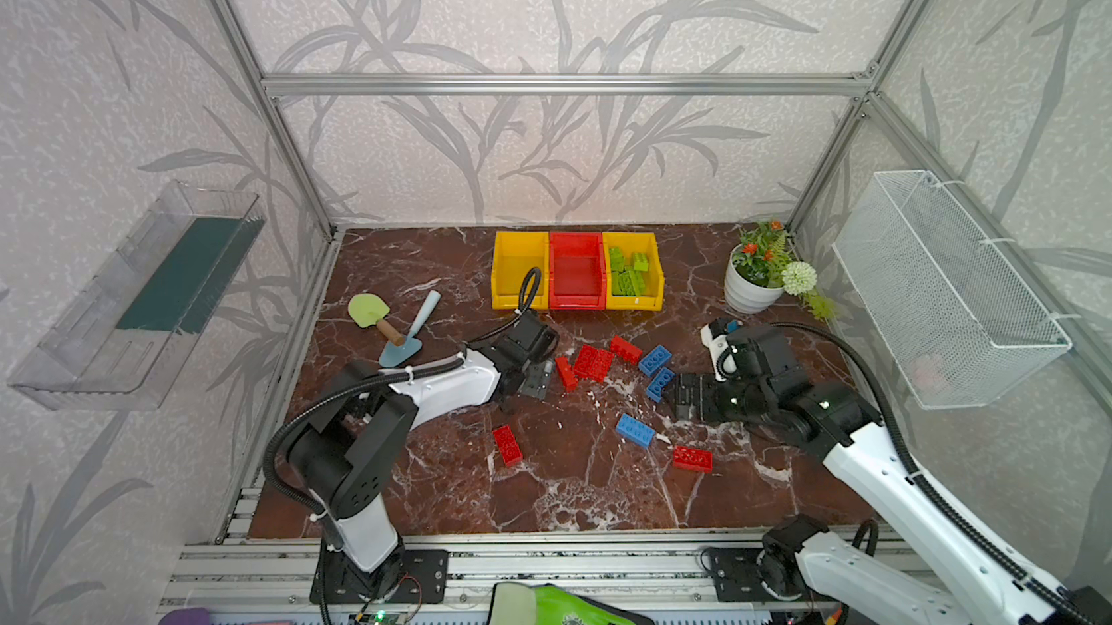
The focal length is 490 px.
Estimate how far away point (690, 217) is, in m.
1.262
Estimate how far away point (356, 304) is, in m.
1.084
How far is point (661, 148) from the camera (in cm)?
110.7
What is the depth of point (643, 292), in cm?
108.9
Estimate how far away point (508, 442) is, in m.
0.872
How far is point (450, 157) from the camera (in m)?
1.121
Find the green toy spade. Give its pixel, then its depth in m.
(365, 309), 1.074 m
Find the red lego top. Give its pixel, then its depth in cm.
(621, 347), 98.6 cm
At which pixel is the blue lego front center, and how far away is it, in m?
(635, 430), 0.886 m
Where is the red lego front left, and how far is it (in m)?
(505, 438), 0.873 m
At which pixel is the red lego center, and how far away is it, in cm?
(592, 363), 96.8 cm
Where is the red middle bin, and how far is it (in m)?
(577, 261), 1.194 m
